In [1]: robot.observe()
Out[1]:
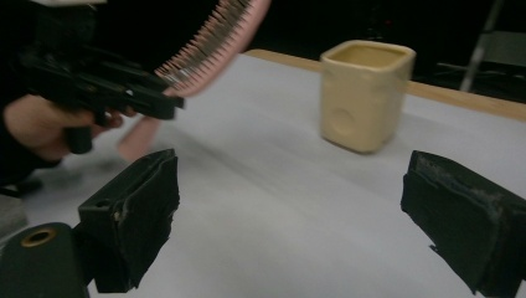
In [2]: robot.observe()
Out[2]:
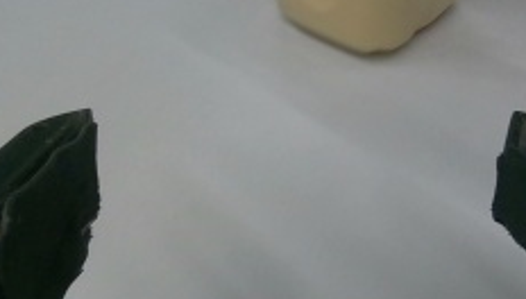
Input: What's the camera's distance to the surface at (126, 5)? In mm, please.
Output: 316 millimetres
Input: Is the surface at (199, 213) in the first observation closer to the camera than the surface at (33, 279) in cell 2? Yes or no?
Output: No
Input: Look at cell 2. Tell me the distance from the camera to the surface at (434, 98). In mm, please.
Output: 230 millimetres
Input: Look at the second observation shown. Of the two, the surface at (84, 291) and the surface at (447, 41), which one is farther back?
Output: The surface at (447, 41)
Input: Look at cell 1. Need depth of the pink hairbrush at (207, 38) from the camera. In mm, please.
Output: 237 millimetres
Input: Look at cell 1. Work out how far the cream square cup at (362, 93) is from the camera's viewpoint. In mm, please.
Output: 280 millimetres
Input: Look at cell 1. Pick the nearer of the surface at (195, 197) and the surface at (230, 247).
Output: The surface at (230, 247)
